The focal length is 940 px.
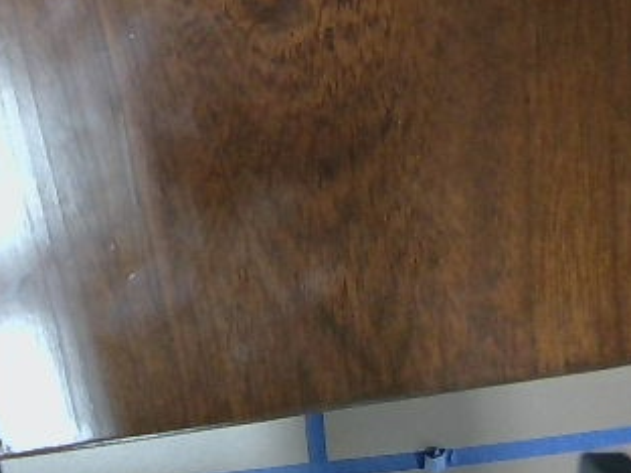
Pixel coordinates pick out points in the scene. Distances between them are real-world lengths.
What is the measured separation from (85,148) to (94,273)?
0.117ft

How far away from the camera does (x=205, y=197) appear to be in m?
0.260

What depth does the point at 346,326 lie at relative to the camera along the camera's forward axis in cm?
27.4

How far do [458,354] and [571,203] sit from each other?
54 mm

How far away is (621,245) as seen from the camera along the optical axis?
0.912 feet

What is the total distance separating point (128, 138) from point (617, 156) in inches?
5.37

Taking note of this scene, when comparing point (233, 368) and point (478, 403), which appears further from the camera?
point (478, 403)

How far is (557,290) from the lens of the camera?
27.9 cm

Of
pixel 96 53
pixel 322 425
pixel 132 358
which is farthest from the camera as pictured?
pixel 322 425

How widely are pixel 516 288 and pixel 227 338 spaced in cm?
8.3

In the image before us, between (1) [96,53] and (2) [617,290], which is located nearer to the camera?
(1) [96,53]

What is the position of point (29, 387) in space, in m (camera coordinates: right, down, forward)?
(-0.082, 0.043, 0.267)

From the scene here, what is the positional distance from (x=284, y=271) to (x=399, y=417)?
0.868ft

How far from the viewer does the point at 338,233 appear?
0.267 metres

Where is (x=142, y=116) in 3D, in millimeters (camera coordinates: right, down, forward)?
(-47, -33, 253)

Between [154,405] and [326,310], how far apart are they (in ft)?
0.186

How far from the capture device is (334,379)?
277 mm

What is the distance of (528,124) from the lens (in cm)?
26.6

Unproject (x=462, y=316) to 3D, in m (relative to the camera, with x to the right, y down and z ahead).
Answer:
(0.041, 0.022, 0.277)

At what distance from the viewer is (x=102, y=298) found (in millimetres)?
264

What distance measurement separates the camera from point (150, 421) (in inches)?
10.77

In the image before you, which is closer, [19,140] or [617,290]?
[19,140]

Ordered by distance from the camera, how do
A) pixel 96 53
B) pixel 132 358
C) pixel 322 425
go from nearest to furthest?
pixel 96 53 < pixel 132 358 < pixel 322 425
